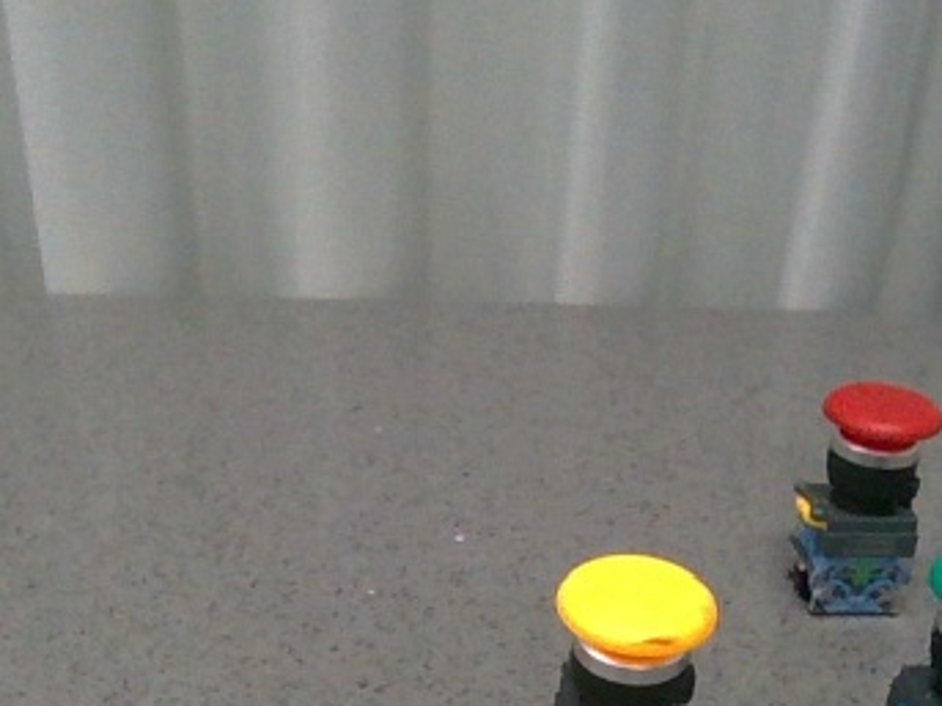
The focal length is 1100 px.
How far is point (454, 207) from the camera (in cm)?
66.5
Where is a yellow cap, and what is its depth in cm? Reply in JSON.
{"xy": [638, 608], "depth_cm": 26.0}
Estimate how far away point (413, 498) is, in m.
0.455
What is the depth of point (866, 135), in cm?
62.8
